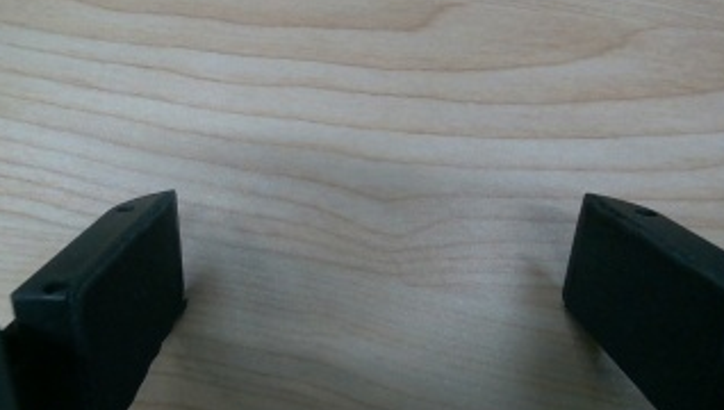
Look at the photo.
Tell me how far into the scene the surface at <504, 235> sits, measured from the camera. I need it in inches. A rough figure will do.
about 4 in
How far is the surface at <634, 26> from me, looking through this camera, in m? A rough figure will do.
about 0.14 m
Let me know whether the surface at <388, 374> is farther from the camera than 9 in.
no
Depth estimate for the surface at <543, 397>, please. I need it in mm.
about 97 mm
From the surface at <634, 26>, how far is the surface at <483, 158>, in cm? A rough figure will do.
about 7 cm
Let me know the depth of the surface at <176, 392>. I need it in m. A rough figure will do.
about 0.09 m
